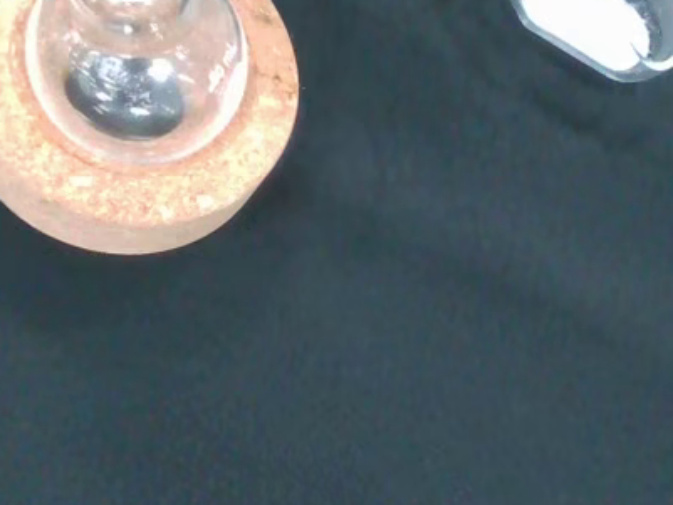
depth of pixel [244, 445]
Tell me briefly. Somewhere near 0.259 meters.
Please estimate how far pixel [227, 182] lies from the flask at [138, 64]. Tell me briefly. Straight line: 0.034 meters.
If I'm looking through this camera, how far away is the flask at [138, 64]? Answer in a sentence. The camera is 0.230 meters from the flask at [138, 64].
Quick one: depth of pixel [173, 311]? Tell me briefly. Roughly 0.262 meters.
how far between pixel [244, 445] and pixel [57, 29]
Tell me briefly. roughly 0.109 meters
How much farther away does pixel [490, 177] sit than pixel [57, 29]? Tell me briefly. Close to 0.069 meters.
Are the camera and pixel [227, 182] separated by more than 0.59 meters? No.
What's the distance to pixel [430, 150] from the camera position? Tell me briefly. Maybe 0.298 meters.
